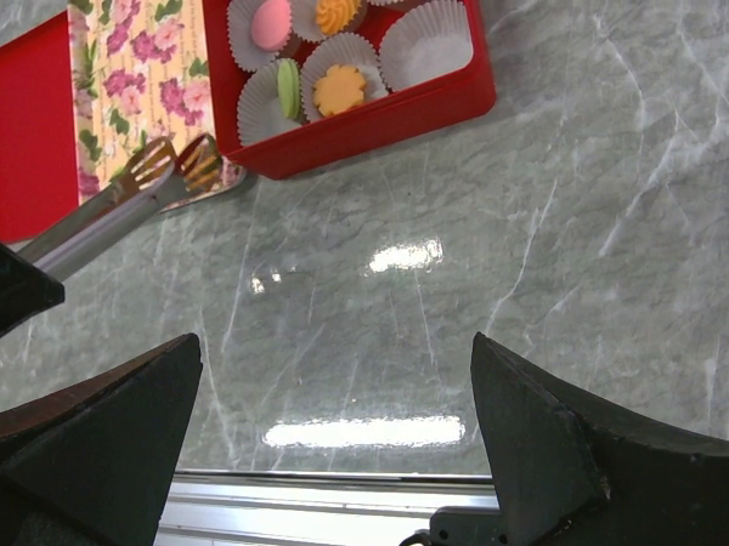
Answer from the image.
Along the tool axis, the small round green cookie sits beyond the tool tip by 29 cm.
To bring the tool in line with the small round green cookie, nudge it left.
